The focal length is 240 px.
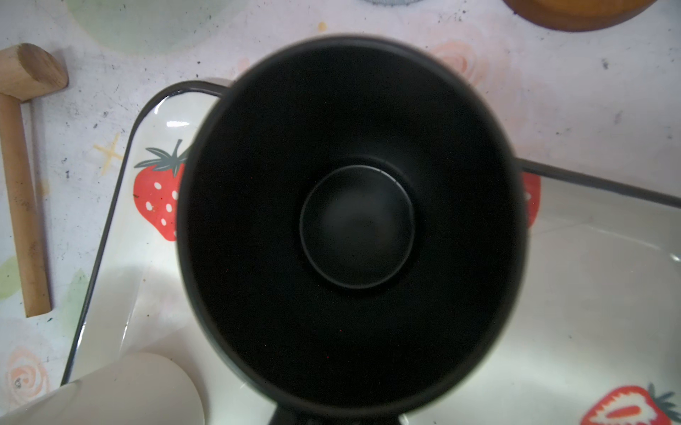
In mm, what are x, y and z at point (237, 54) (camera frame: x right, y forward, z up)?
(-68, 169, 113)

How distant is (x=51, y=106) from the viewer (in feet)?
0.618

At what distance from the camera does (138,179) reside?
0.160 meters

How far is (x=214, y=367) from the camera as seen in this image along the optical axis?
15.9cm

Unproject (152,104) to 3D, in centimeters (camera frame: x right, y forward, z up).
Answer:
(-11.8, 15.5, 7.4)

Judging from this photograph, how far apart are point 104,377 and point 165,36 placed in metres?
0.215

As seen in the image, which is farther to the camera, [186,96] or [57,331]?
[57,331]

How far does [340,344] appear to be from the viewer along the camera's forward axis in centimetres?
9.1

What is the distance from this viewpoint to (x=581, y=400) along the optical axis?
13.0cm

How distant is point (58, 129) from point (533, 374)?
0.364 metres

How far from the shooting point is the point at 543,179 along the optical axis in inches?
4.97

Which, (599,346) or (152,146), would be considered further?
(152,146)

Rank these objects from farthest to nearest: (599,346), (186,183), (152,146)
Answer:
1. (152,146)
2. (599,346)
3. (186,183)

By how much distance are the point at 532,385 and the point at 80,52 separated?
379mm

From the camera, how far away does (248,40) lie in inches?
6.62

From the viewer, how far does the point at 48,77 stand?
17.6cm

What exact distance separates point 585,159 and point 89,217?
334mm

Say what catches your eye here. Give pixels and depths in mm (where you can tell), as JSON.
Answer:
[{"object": "tray", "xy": [590, 294], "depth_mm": 132}, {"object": "black mug", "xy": [353, 221]}]
